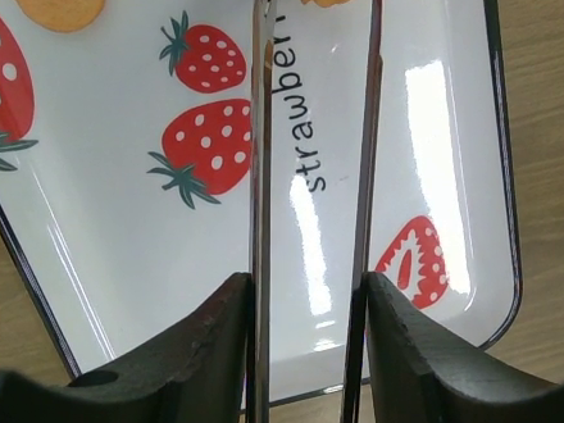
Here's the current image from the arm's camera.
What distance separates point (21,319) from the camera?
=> Measured from the camera, point (21,319) is 0.298 m away.
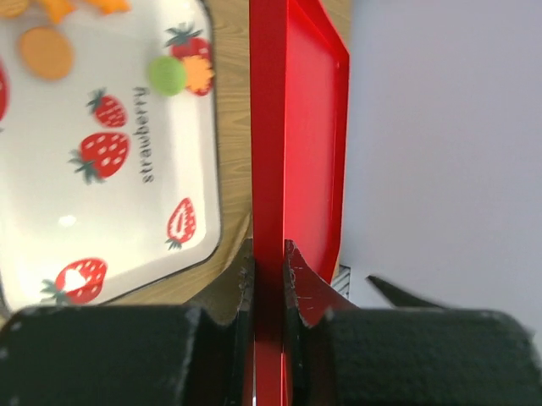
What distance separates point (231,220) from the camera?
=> Measured from the camera, point (231,220) is 0.522 m away.
